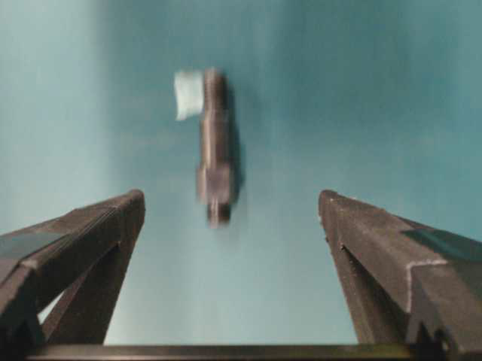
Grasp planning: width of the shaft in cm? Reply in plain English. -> Measured across, the shaft comes to 1.2 cm.
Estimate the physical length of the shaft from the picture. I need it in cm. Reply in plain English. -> The real-world length of the shaft comes to approximately 7.1 cm.
